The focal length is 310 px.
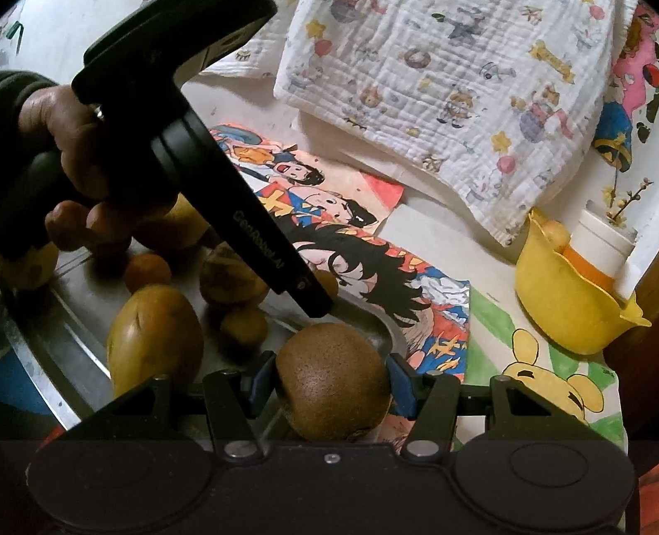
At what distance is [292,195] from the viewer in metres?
0.368

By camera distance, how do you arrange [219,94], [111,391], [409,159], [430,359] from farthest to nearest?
[219,94] > [409,159] > [430,359] > [111,391]

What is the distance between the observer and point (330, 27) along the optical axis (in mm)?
337

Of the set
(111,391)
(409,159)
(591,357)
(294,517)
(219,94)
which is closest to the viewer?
(294,517)

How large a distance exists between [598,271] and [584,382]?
128 mm

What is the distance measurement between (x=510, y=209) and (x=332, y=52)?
32.5 centimetres

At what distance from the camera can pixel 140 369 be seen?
0.113 meters

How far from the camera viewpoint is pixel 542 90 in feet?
0.908

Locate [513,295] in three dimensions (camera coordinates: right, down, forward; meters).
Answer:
(0.242, 0.034, 0.355)

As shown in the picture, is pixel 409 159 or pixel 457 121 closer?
pixel 457 121

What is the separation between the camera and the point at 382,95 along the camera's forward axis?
1.271 feet

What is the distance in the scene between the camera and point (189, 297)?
0.207 m

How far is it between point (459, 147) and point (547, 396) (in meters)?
0.325

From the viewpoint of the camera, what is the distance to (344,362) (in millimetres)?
120

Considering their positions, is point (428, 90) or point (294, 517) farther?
point (428, 90)

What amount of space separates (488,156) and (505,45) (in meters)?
0.168

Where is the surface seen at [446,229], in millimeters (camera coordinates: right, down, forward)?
(177, -60, 446)

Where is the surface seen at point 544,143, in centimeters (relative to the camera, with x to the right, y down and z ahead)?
(27.1, -16.2, 30.3)

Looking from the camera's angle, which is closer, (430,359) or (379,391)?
(379,391)

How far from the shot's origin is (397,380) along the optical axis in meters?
0.116

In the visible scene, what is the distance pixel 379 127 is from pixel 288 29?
0.770 ft

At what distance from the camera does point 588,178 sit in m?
0.318

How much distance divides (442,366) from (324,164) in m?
0.380
